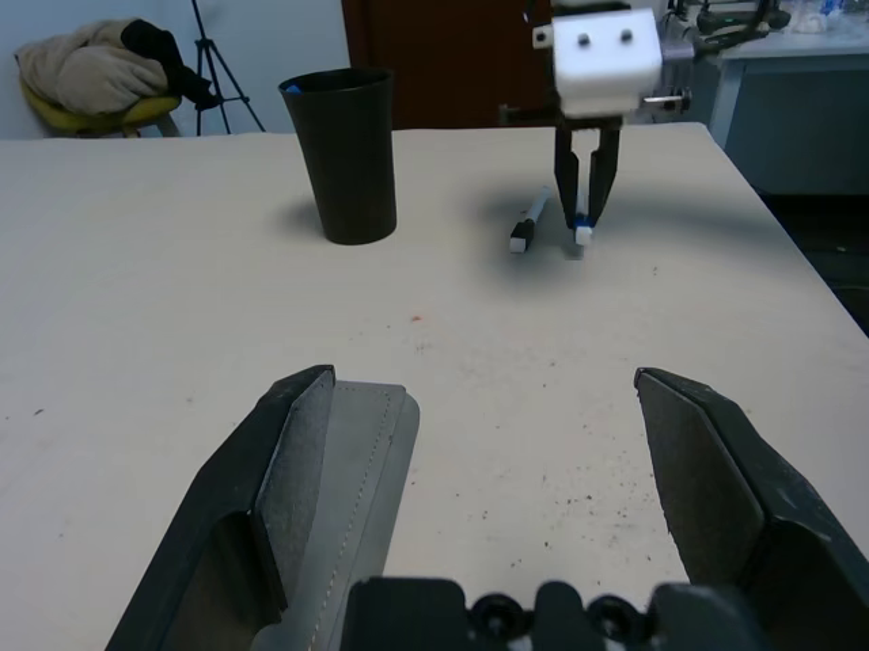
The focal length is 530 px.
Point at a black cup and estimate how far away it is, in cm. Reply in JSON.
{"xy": [340, 109], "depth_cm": 34.3}
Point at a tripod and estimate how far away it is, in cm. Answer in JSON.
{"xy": [207, 46], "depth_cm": 192.8}
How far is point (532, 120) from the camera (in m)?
0.311
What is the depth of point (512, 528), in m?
0.202
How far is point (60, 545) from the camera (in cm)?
21.2
